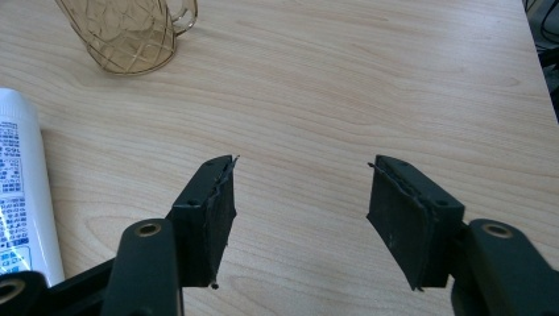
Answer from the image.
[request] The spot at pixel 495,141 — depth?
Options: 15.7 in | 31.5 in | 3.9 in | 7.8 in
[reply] 7.8 in
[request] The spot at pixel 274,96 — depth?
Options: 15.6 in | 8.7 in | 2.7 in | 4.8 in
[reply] 8.7 in
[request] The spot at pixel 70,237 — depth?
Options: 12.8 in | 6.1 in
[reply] 6.1 in
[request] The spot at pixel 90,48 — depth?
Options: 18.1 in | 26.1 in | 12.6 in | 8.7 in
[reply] 8.7 in
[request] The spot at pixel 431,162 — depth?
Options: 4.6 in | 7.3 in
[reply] 7.3 in
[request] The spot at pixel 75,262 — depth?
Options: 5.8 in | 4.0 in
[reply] 5.8 in
